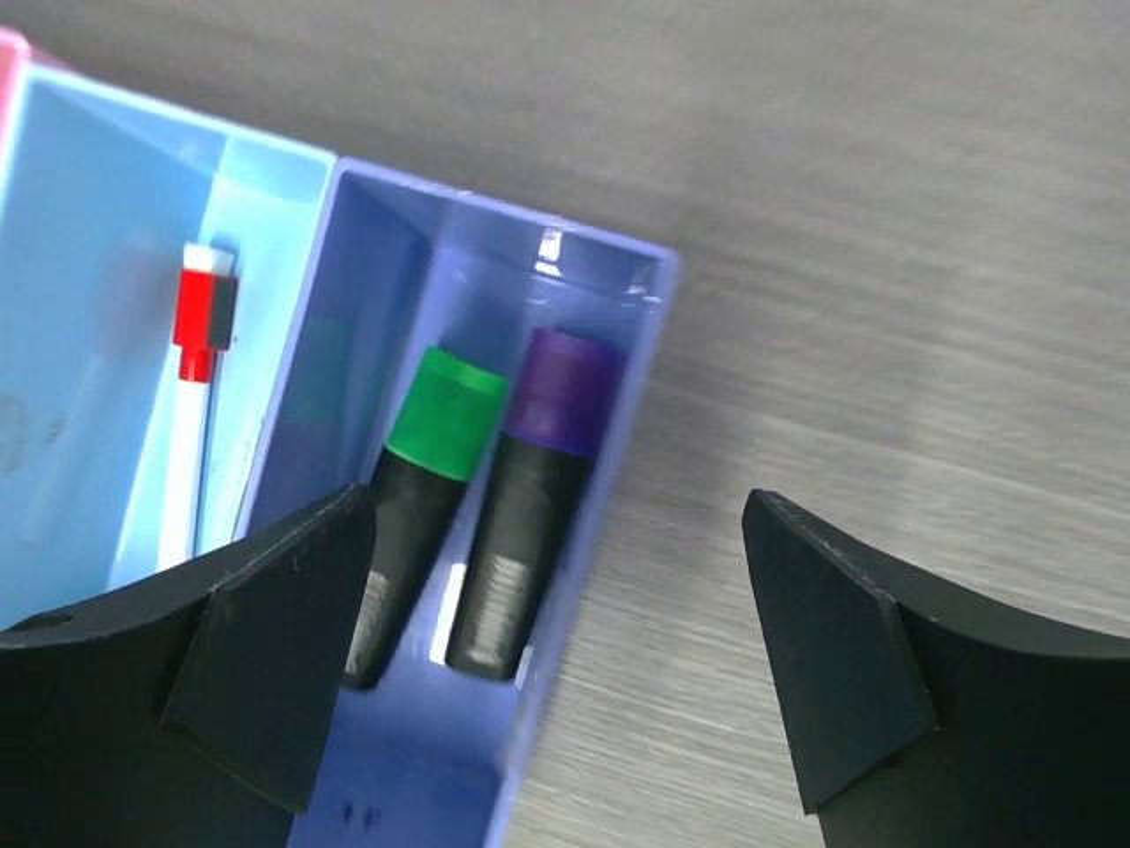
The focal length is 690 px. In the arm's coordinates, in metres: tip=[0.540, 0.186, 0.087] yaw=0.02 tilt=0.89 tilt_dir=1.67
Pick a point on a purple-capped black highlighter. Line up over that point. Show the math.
Purple-capped black highlighter: pixel (530, 493)
Where the gripper would land: (568, 493)
Gap right in the image ≈ -0.010 m
Gap up in the image ≈ -0.001 m
Image right, in the arm's axes = (cos(yaw), sin(yaw)) = (cos(0.02), sin(0.02)) = (1.000, 0.020)
Image up, in the arm's axes = (-sin(yaw), cos(yaw)) = (-0.020, 1.000)
Move = gap right · image right + gap up · image up = -0.010 · (1.000, 0.020) + (-0.001) · (-0.020, 1.000) = (-0.010, -0.001) m
Target = tip + move = (0.540, 0.186) + (-0.010, -0.001) = (0.530, 0.185) m
Distance to move = √((-0.010)² + (-0.001)²) = 0.010 m
Lined up already (within 0.02 m)? 0.010 < 0.02, so yes
